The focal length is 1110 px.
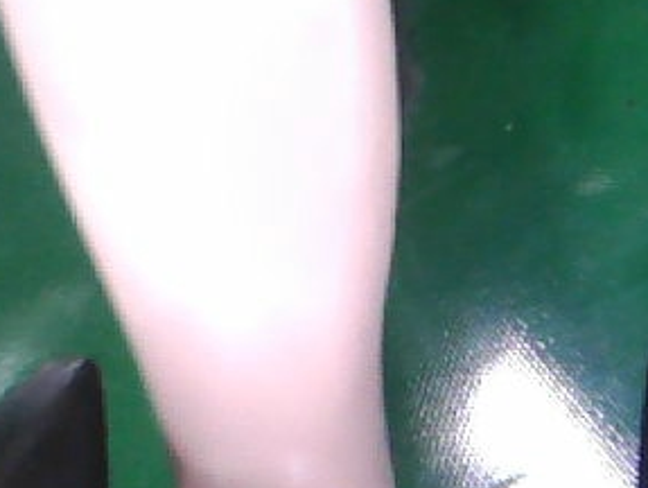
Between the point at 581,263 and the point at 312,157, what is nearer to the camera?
the point at 312,157

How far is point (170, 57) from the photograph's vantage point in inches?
4.29

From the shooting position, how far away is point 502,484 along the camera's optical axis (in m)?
0.197

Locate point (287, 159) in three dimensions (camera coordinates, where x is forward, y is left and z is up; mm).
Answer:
(114, 4, 9)

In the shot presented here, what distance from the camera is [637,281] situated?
0.180 metres

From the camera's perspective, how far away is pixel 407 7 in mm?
164

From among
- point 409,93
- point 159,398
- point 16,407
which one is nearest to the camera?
point 16,407

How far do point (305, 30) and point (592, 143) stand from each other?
0.248 ft

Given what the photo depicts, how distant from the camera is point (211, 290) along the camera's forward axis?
0.119 meters

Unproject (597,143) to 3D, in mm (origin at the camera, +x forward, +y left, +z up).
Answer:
(171, -42, 16)

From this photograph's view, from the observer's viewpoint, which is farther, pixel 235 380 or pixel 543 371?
pixel 543 371

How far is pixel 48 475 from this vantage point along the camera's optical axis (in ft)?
0.337

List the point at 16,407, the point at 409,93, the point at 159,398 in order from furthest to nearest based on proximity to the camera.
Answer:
the point at 409,93
the point at 159,398
the point at 16,407

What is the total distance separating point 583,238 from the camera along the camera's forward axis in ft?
0.584

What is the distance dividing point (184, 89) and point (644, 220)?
93 millimetres

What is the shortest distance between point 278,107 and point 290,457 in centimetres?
4.0

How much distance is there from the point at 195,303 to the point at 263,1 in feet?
0.110

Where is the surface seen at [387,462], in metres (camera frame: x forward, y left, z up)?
(0.137, -0.008, -0.026)

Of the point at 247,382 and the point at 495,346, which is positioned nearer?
the point at 247,382

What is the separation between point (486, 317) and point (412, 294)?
0.042 ft

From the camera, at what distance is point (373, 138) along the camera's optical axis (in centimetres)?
11.9

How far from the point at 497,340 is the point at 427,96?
0.144ft

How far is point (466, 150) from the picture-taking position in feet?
0.569
